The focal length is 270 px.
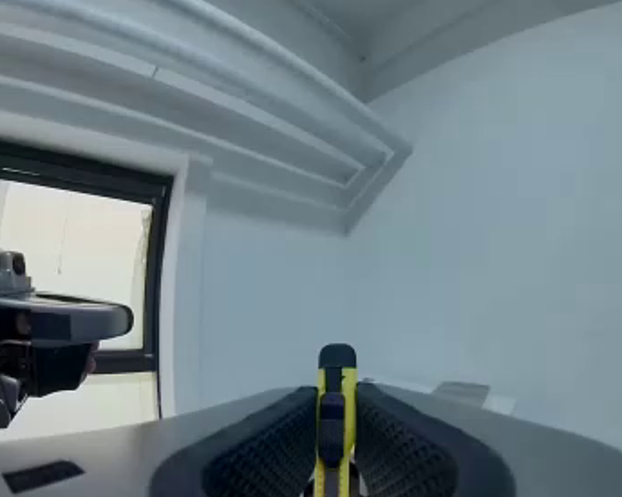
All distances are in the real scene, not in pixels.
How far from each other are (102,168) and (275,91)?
85.4 centimetres

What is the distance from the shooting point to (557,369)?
787mm

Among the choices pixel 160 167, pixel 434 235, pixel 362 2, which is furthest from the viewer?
pixel 362 2

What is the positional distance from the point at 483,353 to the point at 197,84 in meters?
1.70

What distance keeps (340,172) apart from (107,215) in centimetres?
133.8

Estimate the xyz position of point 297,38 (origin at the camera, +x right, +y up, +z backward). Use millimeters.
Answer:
(-121, 1399, -1578)

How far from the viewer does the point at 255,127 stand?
130.8 centimetres

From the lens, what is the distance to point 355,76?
1.91 m

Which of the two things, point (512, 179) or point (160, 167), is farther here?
point (160, 167)

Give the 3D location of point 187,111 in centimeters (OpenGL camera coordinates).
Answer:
(-57.9, 62.7, -114.9)

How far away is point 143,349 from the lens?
1136 mm

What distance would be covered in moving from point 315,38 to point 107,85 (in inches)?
56.35

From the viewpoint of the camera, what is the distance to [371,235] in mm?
1603

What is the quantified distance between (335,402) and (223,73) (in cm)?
115.8

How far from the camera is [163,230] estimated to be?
49.01 inches

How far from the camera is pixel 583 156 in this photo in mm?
781

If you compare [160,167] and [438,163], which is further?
[438,163]

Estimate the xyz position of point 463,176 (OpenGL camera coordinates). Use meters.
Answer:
(0.747, 0.362, -1.201)

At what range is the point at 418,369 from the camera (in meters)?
1.26

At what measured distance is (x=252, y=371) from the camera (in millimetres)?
1217

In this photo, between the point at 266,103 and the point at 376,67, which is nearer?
the point at 266,103

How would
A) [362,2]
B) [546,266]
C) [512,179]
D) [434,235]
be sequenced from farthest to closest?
[362,2], [434,235], [512,179], [546,266]

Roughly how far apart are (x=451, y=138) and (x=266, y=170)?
0.99 meters
